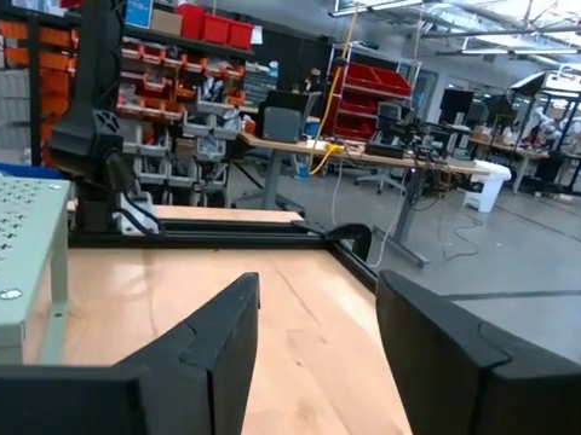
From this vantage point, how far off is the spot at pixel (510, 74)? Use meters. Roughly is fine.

5.09 m.

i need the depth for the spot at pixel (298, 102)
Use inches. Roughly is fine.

87 in.

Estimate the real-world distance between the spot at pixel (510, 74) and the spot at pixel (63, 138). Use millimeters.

5842 mm.

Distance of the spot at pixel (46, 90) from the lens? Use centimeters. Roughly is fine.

200 cm.

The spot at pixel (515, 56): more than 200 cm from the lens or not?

Yes.

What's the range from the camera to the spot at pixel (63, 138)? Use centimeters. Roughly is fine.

47 cm.

